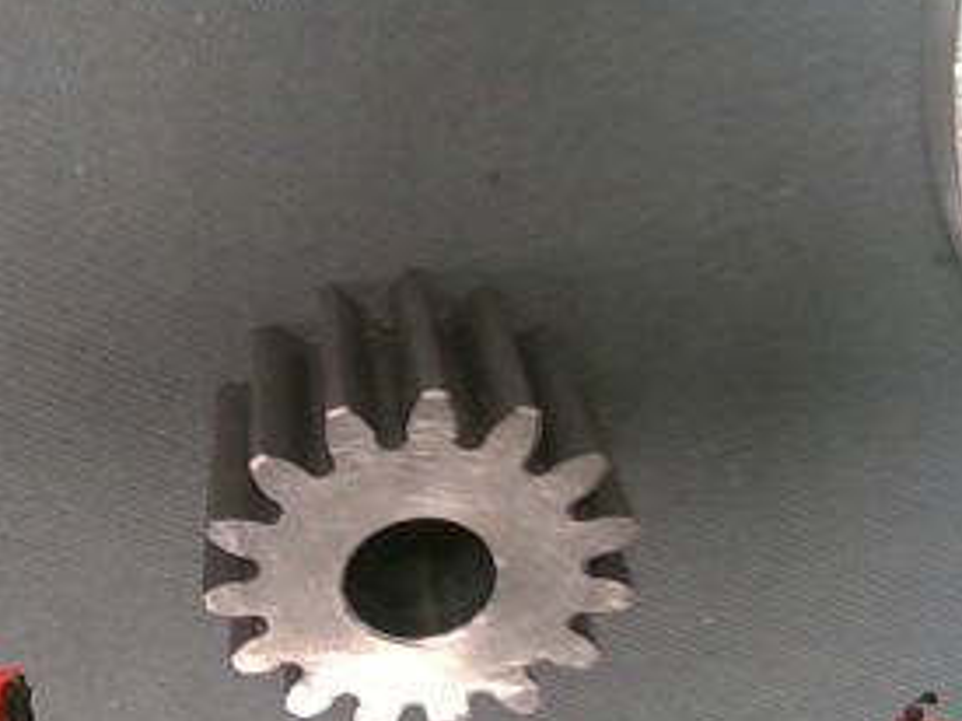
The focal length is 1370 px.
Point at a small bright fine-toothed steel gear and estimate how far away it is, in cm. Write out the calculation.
Location: (425, 526)
Opposite edges: (421, 278), (421, 705)
Apparent span = 705 − 278 = 427 px
Actual span ≈ 4.5 cm
Depth = focal length × actual span / apparent span = 1370 × 4.5 / 427 = 14.4 cm
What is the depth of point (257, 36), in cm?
13.4
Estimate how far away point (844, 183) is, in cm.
14.5
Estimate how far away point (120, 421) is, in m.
0.16
